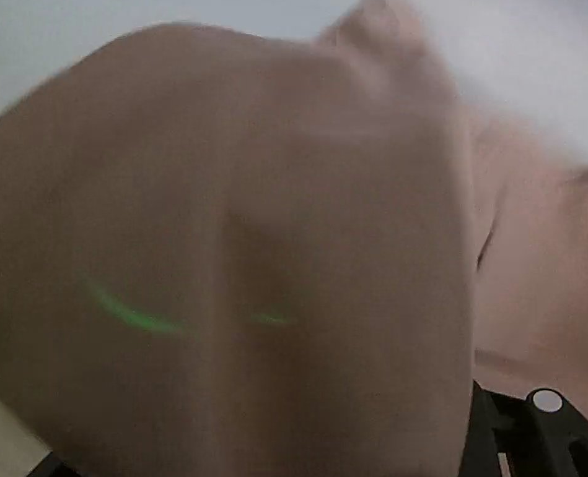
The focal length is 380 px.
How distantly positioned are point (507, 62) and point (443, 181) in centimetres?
9.7

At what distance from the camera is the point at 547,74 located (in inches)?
6.01

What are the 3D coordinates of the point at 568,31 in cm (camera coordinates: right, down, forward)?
(13.2, -9.9, 12.9)

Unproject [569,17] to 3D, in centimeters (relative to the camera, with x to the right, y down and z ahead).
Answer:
(13.0, -10.4, 12.3)

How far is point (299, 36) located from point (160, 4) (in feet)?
0.351

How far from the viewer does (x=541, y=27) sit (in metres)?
0.135

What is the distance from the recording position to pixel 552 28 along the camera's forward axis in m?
0.132

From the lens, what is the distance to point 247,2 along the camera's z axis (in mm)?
194

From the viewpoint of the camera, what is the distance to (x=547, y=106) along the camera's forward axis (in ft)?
0.547

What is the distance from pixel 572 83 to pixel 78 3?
363mm

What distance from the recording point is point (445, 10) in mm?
153

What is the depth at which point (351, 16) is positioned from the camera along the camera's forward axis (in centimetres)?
17.7

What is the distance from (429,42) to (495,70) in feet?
0.128

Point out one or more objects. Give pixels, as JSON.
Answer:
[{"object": "pink garment", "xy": [219, 262]}]

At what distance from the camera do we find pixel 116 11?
9.13 inches
